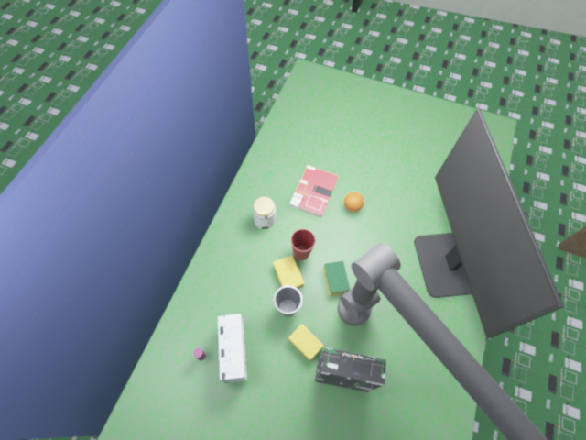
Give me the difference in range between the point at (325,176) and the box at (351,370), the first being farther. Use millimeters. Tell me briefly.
About 493 mm.
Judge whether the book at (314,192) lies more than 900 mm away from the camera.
yes
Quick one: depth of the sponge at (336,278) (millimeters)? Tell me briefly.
The depth is 1268 mm.
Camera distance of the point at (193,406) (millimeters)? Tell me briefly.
About 1120 mm.
